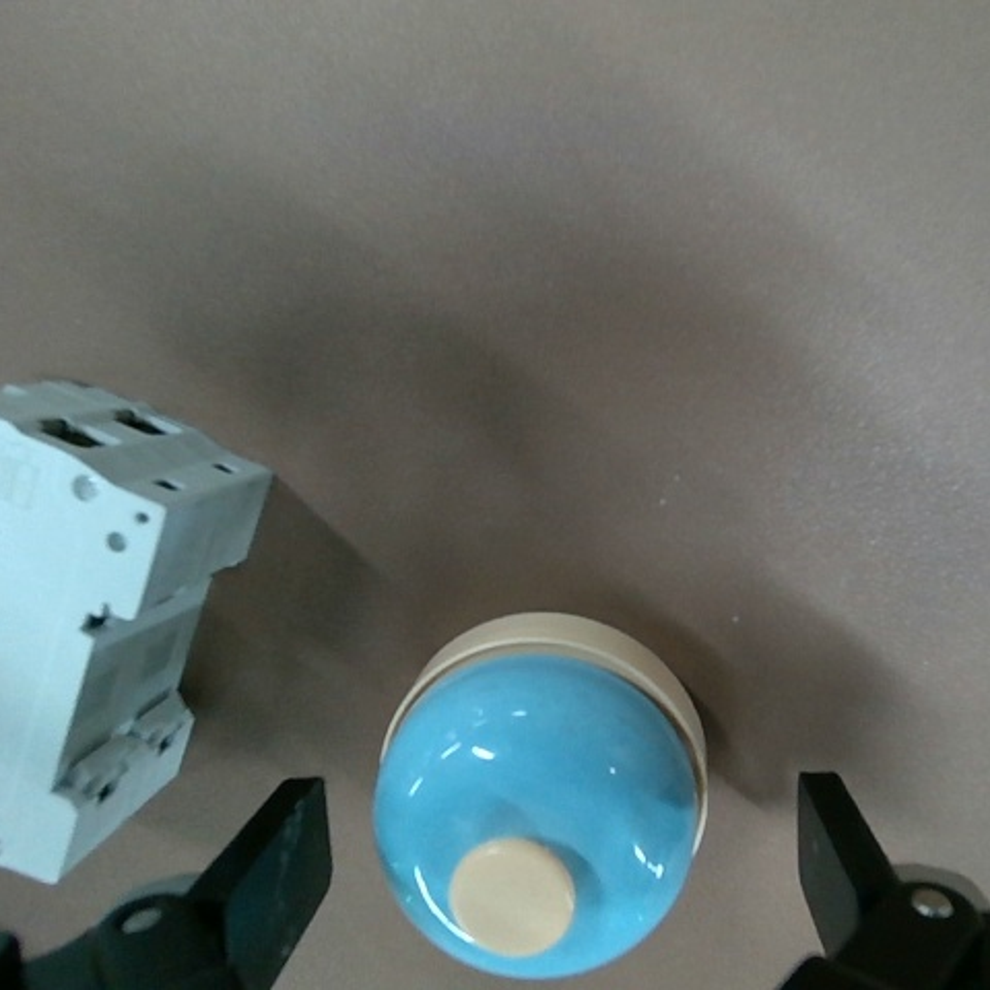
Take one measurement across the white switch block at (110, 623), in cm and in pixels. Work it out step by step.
Real size ≈ 8.1 cm
Edges: (110, 394), (110, 834)
Size in pixels = 834 - 394 = 440 px
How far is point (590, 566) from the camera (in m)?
0.155
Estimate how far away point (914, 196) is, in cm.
13.8
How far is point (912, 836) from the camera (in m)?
0.162
